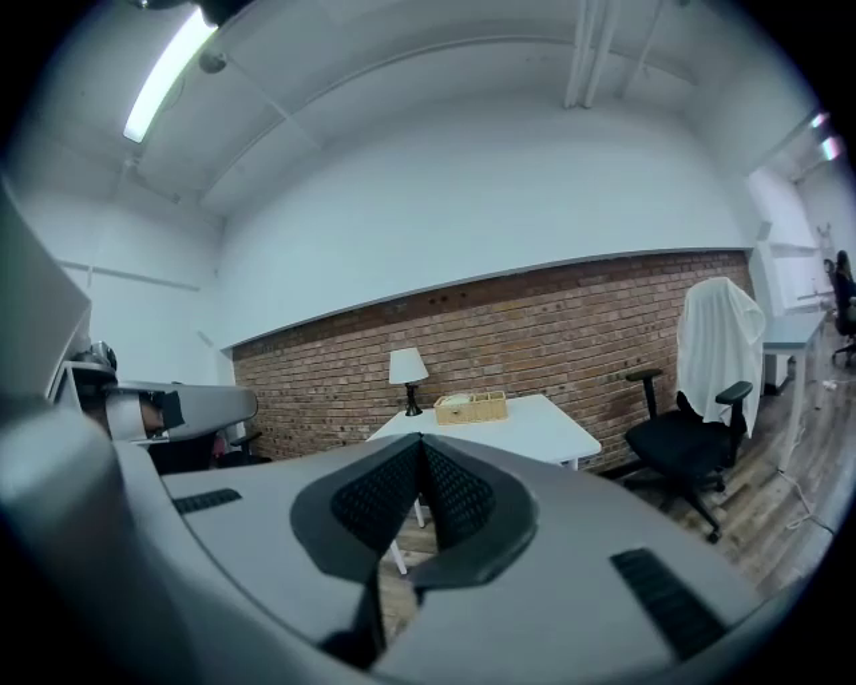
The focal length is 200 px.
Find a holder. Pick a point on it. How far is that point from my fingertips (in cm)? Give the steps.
Where the fingertips would meet: pixel (412, 432), depth ≈ 10.7 cm
Holder: pixel (472, 407), depth ≈ 80.6 cm
Ahead = object depth - fingertip depth = 80.6 - 10.7 = 69.9 cm
Right of the fingertips ≈ 20.6 cm
Down from the fingertips ≈ 23.7 cm
Straight-line distance = sqrt(ahead^2 + right^2 + down^2) = sqrt(69.9^2 + 20.6^2 + 23.7^2) = 76.6 cm
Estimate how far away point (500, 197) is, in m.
1.01
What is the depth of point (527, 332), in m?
1.08
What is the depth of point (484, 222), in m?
1.02
